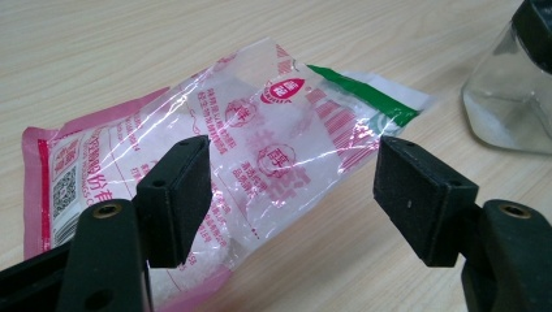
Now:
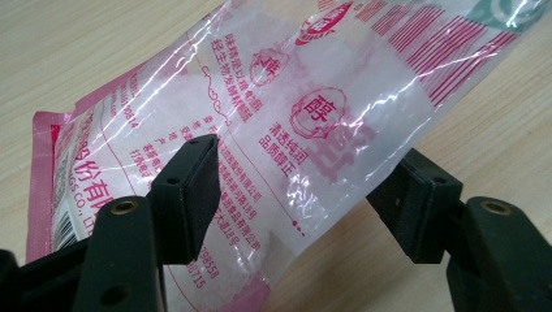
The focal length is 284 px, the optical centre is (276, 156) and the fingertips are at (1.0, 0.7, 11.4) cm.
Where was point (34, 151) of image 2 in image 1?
[25, 161]
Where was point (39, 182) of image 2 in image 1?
[31, 189]
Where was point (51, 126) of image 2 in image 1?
[38, 140]
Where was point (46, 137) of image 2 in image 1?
[33, 149]
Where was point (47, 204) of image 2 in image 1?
[40, 208]
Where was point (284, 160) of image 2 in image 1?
[250, 188]
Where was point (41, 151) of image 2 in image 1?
[31, 162]
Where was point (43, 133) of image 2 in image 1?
[31, 146]
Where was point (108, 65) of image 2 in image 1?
[91, 90]
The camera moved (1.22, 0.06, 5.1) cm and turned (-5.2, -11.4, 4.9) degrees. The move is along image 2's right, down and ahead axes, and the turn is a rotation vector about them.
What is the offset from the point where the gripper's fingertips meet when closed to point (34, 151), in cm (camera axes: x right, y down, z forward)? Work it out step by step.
Same point in image 1: (25, 161)
Lens distortion: small
Without the rotation = (25, 161) rotated by (5.2, 11.4, -4.9) degrees = (112, 153)
Parallax in x = 112 - 34 = 78 px
Pixels from centre = 112 - 276 = -164 px
Depth = (focal length * move right - pixels from centre * move ahead) / parallax = (284 * 1.22 - (-164) * 5.1) / 78 = (346.48 - (-836.4)) / 78 = 1182.88 / 78 = 15.2 cm
Right of the camera = (x - centre x) * depth / focal length = (34 - 276) * 15.2 / 284 = -13.0 cm
Down from the camera = (y - centre y) * depth / focal length = (151 - 156) * 15.2 / 284 = -0.3 cm
From the fingertips = (right, down, depth) - fingertips = (-13.0, -0.3, 15.2) - (1.0, 0.7, 11.4) = (-14.0, -1.0, 3.8) cm
Between the fingers? no
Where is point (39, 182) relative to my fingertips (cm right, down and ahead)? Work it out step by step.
Same point in image 1: (31, 189)
Lens distortion: small
Without the rotation = (31, 189) rotated by (5.2, 11.4, -4.9) degrees = (120, 176)
Parallax in x = 120 - 39 = 81 px
Pixels from centre = 120 - 276 = -156 px
Depth = (focal length * move right - pixels from centre * move ahead) / parallax = (284 * 1.22 - (-156) * 5.1) / 81 = (346.48 - (-795.6)) / 81 = 1142.08 / 81 = 14.1 cm
Right of the camera = (x - centre x) * depth / focal length = (39 - 276) * 14.1 / 284 = -11.8 cm
Down from the camera = (y - centre y) * depth / focal length = (182 - 156) * 14.1 / 284 = 1.3 cm
From the fingertips = (right, down, depth) - fingertips = (-11.8, 1.3, 14.1) - (1.0, 0.7, 11.4) = (-12.8, 0.6, 2.7) cm
Between the fingers? no
